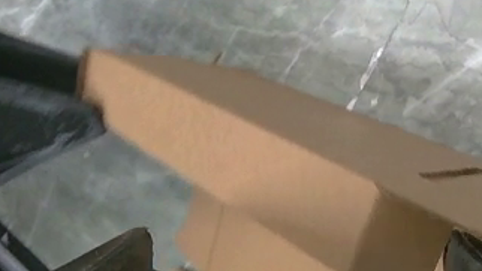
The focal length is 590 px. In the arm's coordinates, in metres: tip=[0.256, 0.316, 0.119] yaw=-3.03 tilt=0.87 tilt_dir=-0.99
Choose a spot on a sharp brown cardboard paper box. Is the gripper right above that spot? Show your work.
Sharp brown cardboard paper box: pixel (368, 196)
Going straight down, the gripper lands at: (320, 235)
Gap right in the image ≈ 0.014 m
Gap up in the image ≈ 0.011 m
Image right, in the arm's axes = (cos(yaw), sin(yaw)) = (cos(-3.03), sin(-3.03)) = (-0.994, -0.111)
Image up, in the arm's axes = (-sin(yaw), cos(yaw)) = (0.111, -0.994)
Move = gap right × image right + gap up × image up = 0.014 × (-0.994, -0.111) + 0.011 × (0.111, -0.994) = (-0.013, -0.012) m
Target = tip + move = (0.256, 0.316) + (-0.013, -0.012) = (0.243, 0.304) m
Distance to move = √((-0.013)² + (-0.012)²) = 0.018 m
Lined up (within 0.02 m)? 0.018 < 0.02, so yes
